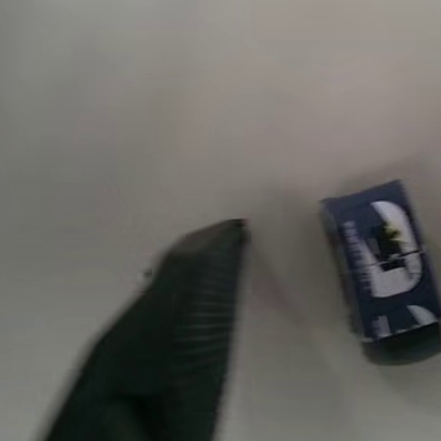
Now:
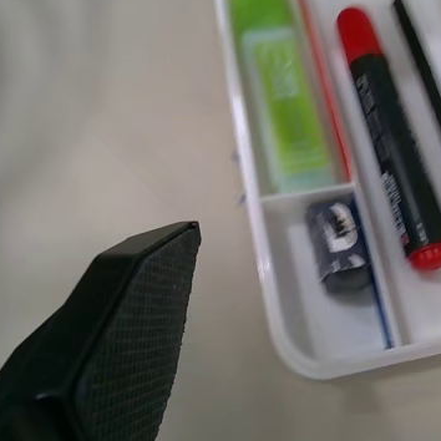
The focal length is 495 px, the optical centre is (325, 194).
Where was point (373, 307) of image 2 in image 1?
out of view
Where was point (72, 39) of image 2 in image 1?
out of view
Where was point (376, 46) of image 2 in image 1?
out of view
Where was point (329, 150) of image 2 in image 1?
out of view
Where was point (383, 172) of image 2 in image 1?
out of view
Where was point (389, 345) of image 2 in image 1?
out of view
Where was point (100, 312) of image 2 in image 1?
on the gripper
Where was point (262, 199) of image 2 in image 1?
out of view
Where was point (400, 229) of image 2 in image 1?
out of view
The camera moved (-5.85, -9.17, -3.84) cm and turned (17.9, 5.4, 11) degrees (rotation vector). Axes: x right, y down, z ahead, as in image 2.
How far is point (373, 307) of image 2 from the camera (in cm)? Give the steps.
Same point in image 1: out of view, so can't triangulate
Estimated depth ≈ 17.2 cm
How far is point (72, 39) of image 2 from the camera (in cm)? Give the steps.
Same point in image 1: out of view, so can't triangulate
Estimated depth ≈ 20.5 cm
